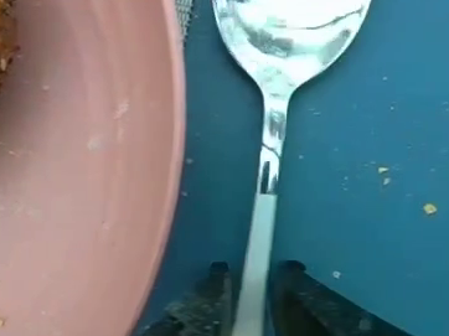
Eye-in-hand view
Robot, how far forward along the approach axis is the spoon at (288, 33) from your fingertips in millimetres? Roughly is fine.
Roughly 17 millimetres ahead of the tips.
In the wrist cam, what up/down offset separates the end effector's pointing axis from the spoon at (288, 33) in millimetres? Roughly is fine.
Moving 62 millimetres up aligns it.
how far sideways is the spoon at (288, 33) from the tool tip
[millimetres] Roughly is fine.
For the spoon at (288, 33): 10 millimetres right.
